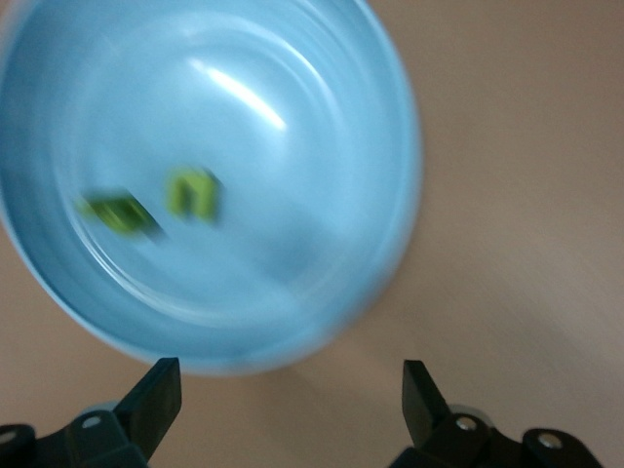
The depth of the blue plate at [292, 117] is 17.9 cm.
A straight line from the spot at pixel [498, 394] to the blue plate at [292, 117] would be 17.7 cm long.
The depth of the spot at pixel [505, 87] is 17.3 cm.
From the lens, the spot at pixel [392, 120] is about 16.2 cm away.
In this image, the depth of the spot at pixel [498, 394] is roughly 19.7 cm.
